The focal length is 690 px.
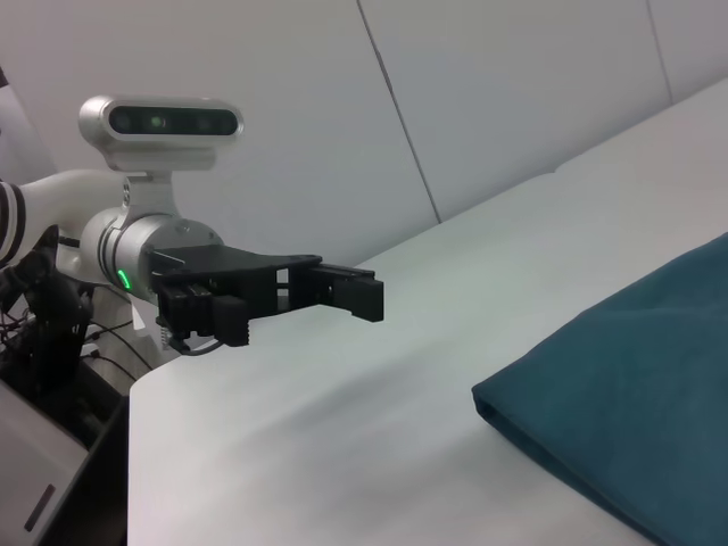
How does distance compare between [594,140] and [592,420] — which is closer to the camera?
[592,420]

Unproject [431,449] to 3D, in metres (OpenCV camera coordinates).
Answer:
(0.040, 0.114, 0.454)

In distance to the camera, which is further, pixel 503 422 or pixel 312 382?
pixel 312 382

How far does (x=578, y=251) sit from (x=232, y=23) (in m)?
0.470

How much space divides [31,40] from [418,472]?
62.8cm

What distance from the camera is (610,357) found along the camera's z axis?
0.403 metres

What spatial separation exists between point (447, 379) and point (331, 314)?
25.4 cm

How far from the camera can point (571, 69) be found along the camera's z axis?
0.943 m

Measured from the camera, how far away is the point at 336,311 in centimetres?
76.8

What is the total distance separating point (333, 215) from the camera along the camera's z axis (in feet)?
2.940

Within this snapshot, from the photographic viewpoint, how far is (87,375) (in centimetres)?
213.0

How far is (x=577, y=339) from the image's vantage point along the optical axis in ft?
1.396

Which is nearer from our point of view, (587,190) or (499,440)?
(499,440)

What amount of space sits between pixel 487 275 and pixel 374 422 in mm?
238

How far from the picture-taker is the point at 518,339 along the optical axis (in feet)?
1.791

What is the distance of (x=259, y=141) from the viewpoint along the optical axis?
84.5 cm

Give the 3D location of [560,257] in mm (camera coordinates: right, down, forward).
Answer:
(181, -17, 660)

